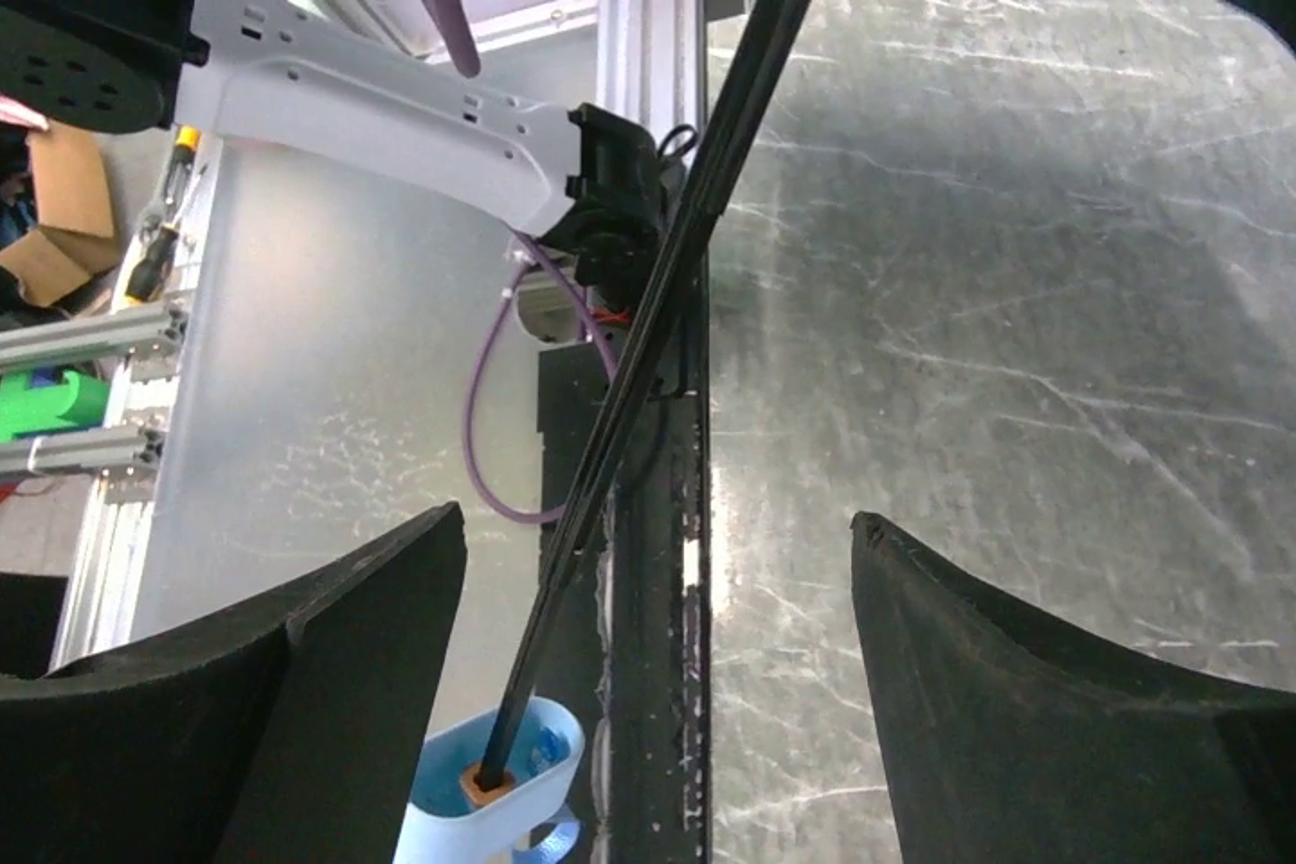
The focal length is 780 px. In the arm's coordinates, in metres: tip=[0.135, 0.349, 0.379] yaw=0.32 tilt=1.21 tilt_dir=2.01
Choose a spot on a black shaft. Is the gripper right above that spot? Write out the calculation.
Black shaft: pixel (683, 261)
Spot straight below the gripper: (855, 638)
Offset right in the picture ≈ 0.009 m, after correcting for the viewing angle (in raw pixels, the point is left of the landing spot)
Offset up in the picture ≈ 0.047 m
Picture right, in the arm's axes = (cos(yaw), sin(yaw)) = (cos(0.32), sin(0.32)) = (0.949, 0.315)
Picture up, in the arm's axes = (-sin(yaw), cos(yaw)) = (-0.315, 0.949)
Move = offset right · picture right + offset up · picture up = 0.009 · (0.949, 0.315) + 0.047 · (-0.315, 0.949) = (-0.006, 0.047) m
New position = tip + move = (0.135, 0.349) + (-0.006, 0.047) = (0.129, 0.396) m
Distance to move = √((-0.006)² + 0.047²) = 0.047 m
Lined up (within 0.02 m)? 0.047 ≥ 0.02, so no
